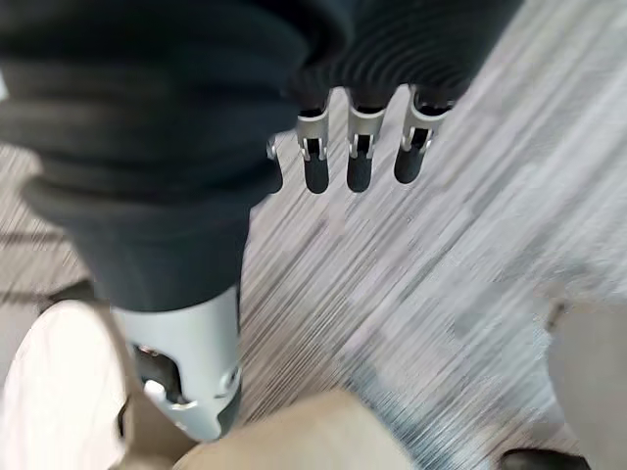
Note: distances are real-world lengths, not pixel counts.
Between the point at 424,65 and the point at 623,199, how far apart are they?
0.667 metres

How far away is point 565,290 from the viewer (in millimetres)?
509

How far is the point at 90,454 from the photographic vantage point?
1.807 feet

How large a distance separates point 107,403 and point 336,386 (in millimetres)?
441

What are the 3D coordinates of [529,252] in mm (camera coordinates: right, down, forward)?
(402, 5, 538)

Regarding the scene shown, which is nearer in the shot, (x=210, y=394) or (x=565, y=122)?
(x=210, y=394)

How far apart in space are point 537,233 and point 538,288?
96 millimetres

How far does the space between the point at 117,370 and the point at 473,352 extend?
687mm

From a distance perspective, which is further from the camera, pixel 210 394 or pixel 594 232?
pixel 594 232

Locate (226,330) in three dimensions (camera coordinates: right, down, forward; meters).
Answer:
(-0.016, 0.018, 0.067)

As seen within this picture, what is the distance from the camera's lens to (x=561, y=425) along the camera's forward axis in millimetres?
478

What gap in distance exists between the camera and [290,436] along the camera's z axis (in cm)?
43.1

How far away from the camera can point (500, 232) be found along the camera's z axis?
0.559 m

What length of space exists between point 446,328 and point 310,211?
0.380 meters

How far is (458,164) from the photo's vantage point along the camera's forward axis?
2.031 ft

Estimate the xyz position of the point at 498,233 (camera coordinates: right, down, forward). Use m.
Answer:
(0.362, -0.029, 0.561)

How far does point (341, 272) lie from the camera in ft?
2.206

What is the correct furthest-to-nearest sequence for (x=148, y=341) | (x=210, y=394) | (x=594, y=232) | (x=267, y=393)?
(x=267, y=393) > (x=594, y=232) > (x=210, y=394) > (x=148, y=341)

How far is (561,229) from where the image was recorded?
0.527 meters

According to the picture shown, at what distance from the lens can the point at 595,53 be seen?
1.796 feet

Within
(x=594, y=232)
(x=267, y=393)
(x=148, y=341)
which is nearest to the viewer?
(x=148, y=341)

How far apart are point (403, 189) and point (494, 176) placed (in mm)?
164

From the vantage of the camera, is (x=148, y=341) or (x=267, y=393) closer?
(x=148, y=341)
